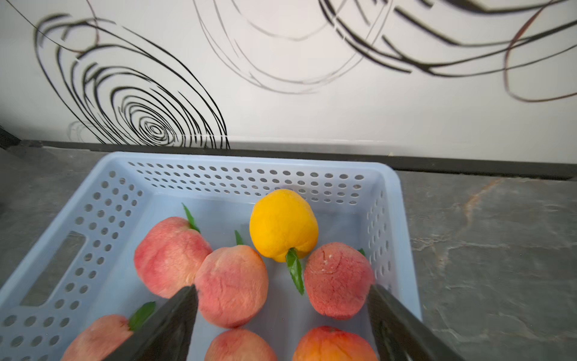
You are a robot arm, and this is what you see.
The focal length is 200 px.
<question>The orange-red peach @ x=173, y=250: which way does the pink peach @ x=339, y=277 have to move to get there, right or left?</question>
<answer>Left.</answer>
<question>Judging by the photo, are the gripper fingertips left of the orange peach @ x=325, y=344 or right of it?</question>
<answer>Left.</answer>
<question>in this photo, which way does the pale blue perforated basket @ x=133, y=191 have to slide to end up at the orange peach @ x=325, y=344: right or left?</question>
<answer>Right.</answer>
